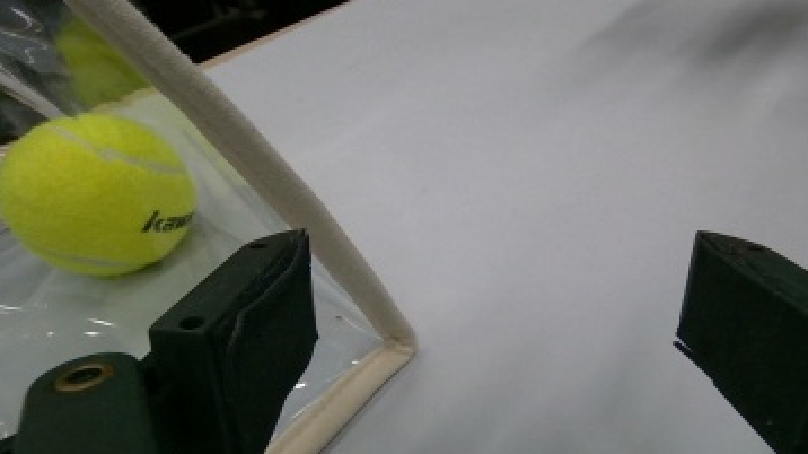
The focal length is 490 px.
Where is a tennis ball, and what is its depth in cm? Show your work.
Position in the image: (93, 184)
Edges: (95, 116), (95, 274)
Size in the image = 274 - 116 = 158 px
Physical size ≈ 6.3 cm
Depth = focal length · physical size / size in the image = 490 · 6.3 / 158 = 19.5 cm
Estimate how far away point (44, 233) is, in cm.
18.4
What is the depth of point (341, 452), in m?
0.147
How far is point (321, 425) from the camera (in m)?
0.151
